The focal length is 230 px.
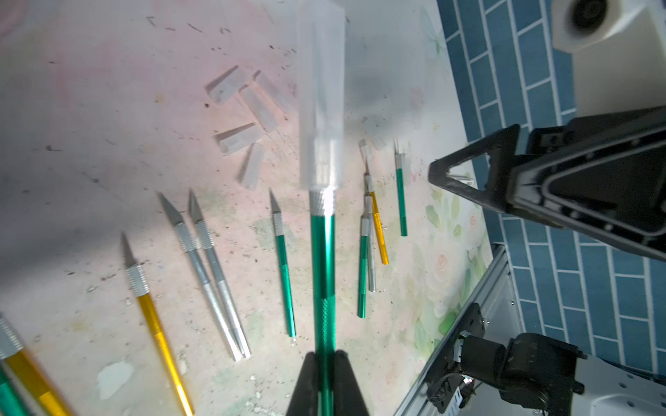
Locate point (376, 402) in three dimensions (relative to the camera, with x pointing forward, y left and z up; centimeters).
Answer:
(29.7, -6.5, -21.6)

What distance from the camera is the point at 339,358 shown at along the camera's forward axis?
3.39 inches

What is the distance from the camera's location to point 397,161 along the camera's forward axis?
0.340m

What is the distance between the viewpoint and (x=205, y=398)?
0.605ft

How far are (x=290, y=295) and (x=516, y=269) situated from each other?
0.638 metres

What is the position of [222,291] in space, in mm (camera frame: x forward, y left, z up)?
(193, 85, -53)

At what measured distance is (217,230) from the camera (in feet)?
0.639

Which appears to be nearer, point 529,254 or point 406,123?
point 406,123

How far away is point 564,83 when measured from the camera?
0.413m

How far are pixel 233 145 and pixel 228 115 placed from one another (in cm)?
2.5

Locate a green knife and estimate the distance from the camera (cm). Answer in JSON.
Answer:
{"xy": [323, 269], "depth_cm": 7.5}

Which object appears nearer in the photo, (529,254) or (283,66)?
(283,66)

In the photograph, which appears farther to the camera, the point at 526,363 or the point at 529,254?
the point at 529,254

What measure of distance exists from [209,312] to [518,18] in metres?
0.650

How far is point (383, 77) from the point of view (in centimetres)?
33.3

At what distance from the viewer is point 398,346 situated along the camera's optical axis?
0.328m

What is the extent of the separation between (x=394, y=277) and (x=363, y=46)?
295mm

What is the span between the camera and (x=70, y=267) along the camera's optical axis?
144 millimetres
